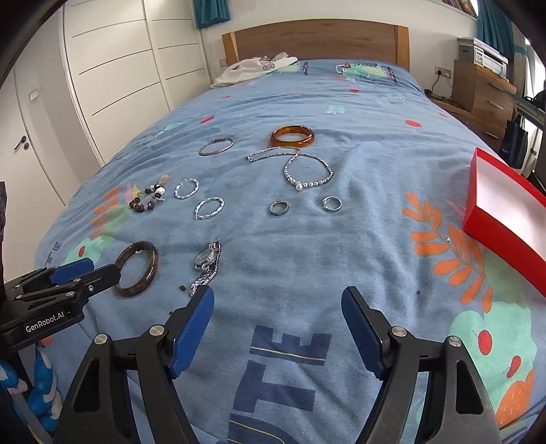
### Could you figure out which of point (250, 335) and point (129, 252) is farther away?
Probably point (129, 252).

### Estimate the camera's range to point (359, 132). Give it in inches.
That's 13.3 inches.

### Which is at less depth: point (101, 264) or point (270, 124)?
Closer: point (101, 264)

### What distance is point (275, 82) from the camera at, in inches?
Point (275, 82) sits about 35.4 inches away.

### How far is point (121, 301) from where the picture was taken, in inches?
About 7.0 inches from the camera.

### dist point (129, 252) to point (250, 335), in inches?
That's roughly 7.8 inches.

